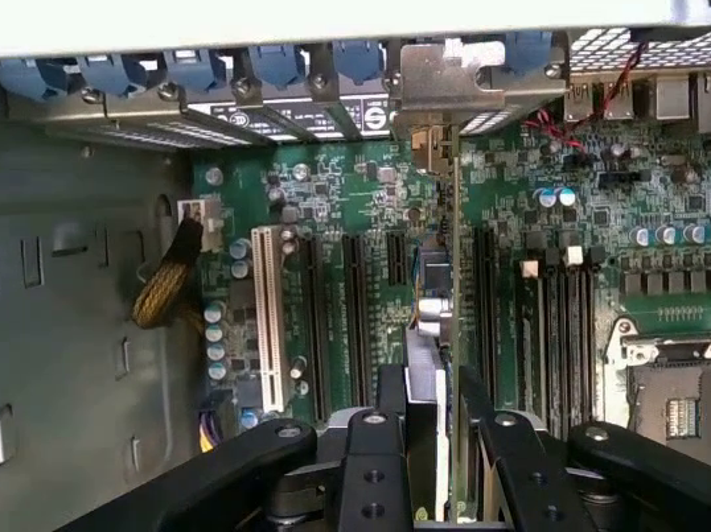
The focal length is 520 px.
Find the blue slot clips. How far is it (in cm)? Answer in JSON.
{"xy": [272, 67], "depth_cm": 12.5}
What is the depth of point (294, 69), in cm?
12.6
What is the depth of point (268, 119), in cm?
16.8
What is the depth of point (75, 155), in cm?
16.8
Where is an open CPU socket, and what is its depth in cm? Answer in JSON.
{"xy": [675, 387], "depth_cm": 25.0}
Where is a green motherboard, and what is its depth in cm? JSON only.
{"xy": [337, 188], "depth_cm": 24.8}
